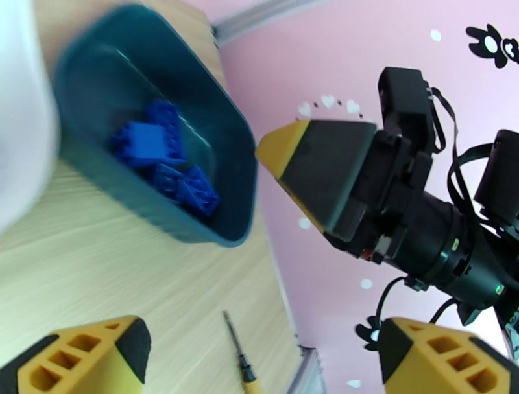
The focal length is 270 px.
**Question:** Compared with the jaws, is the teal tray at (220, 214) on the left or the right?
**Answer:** left

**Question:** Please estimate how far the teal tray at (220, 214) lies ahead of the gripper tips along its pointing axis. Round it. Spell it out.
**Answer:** twenty-one centimetres

